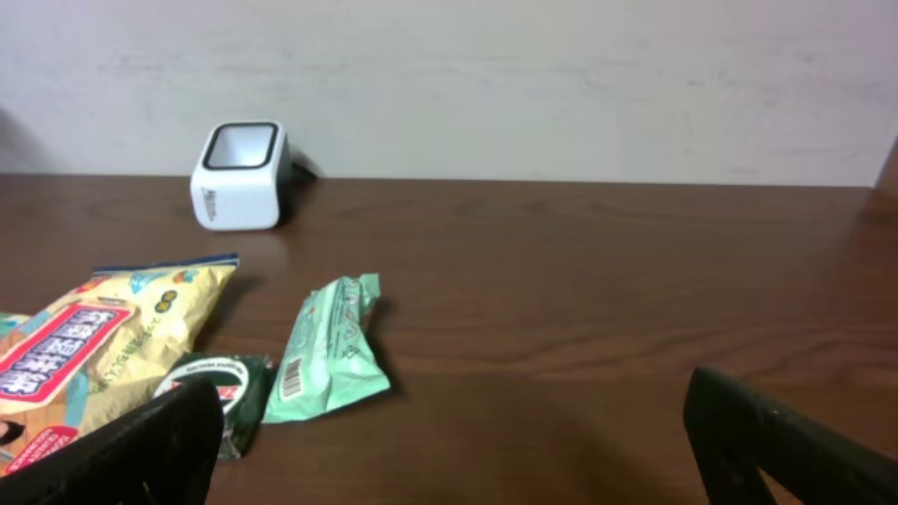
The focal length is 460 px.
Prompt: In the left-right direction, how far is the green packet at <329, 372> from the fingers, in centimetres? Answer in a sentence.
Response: Lining my fingers up with the green packet at <329, 372> takes a sideways move of 7.2 cm to the left.

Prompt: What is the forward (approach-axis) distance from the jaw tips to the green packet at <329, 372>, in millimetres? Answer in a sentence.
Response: The along-axis distance from the fingertips to the green packet at <329, 372> works out to 151 mm.

